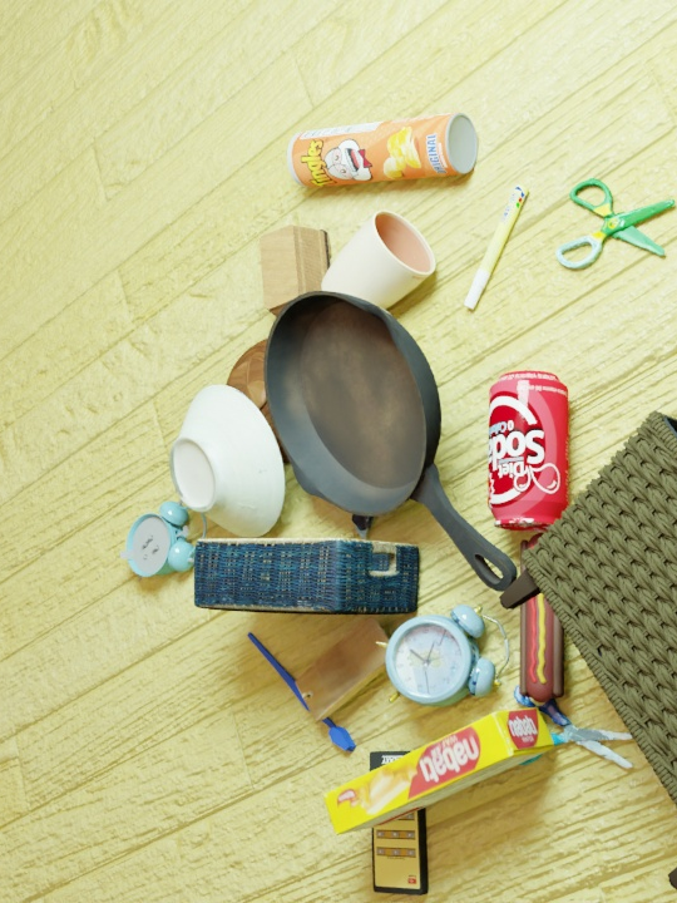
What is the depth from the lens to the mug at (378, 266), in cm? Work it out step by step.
Edge pixels: (325, 291), (400, 215)
Real size across the line of sight ~ 11.3 cm
Apparent size = sqrt((400 - 325)**2 + (291 - 215)**2) = 107 px
Focal length ~ 1150 px
Depth = focal length * real size / apparent size = 1150 * 11.3 / 107 = 121.4 cm
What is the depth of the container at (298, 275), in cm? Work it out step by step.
Edge pixels: (277, 229), (276, 313)
Real size across the line of sight ~ 9.3 cm
Apparent size = sqrt((277 - 276)**2 + (313 - 229)**2) = 84 px
Depth = focal length * real size / apparent size = 1150 * 9.3 / 84 = 127.3 cm
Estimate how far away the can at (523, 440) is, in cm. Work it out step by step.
Edge pixels: (528, 370), (528, 530)
Real size across the line of sight ~ 14.9 cm
Apparent size = 530 - 370 = 160 px
Depth = focal length * real size / apparent size = 1150 * 14.9 / 160 = 107.1 cm
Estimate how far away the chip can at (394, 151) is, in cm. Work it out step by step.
Edge pixels: (289, 162), (477, 142)
Real size across the line of sight ~ 20.5 cm
Apparent size = sqrt((477 - 289)**2 + (162 - 142)**2) = 189 px
Depth = focal length * real size / apparent size = 1150 * 20.5 / 189 = 124.7 cm
